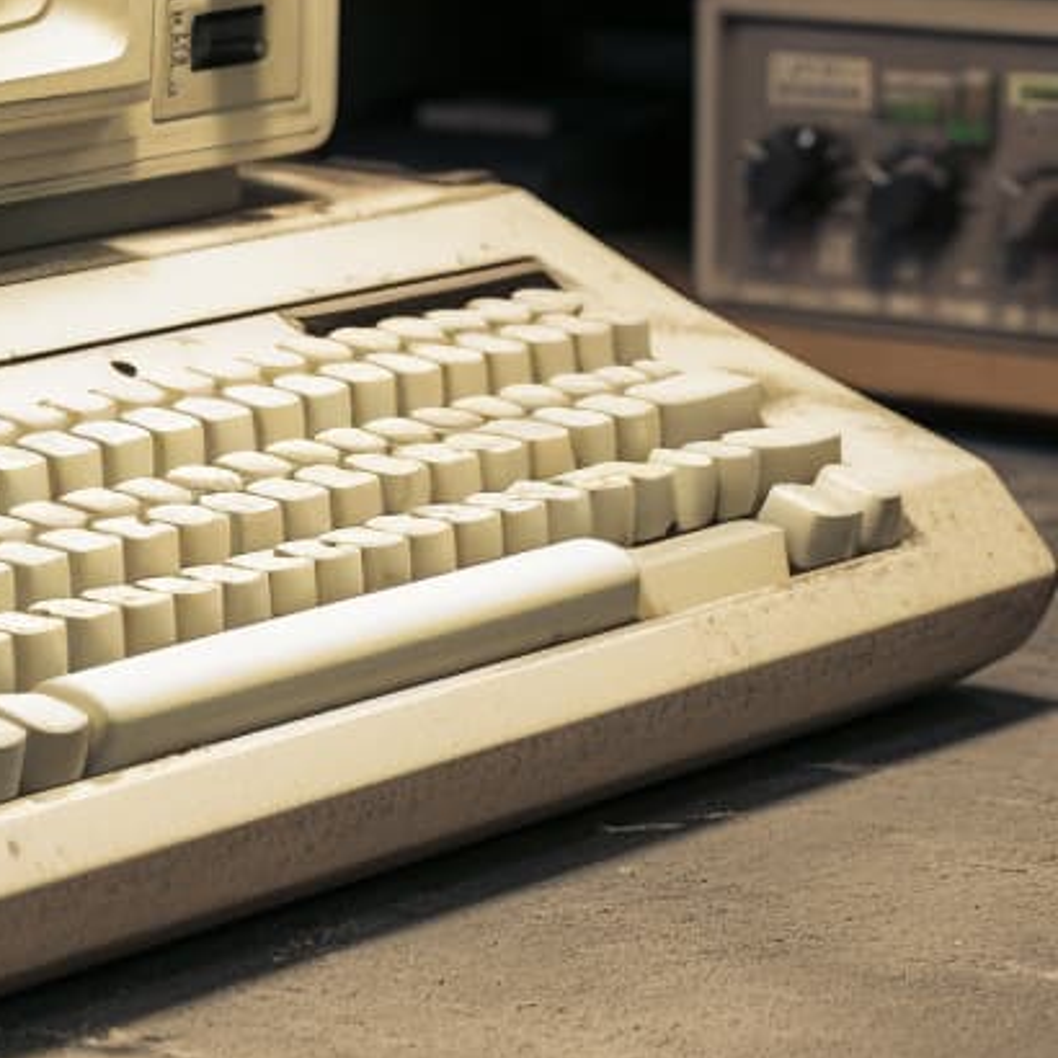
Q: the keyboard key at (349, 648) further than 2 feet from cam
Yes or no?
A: Yes.
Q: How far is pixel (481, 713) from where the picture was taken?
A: 5 feet.
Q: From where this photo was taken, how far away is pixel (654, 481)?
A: 5 feet.
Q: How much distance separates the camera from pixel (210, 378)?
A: 5 feet.
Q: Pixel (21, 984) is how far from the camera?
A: 4 feet.
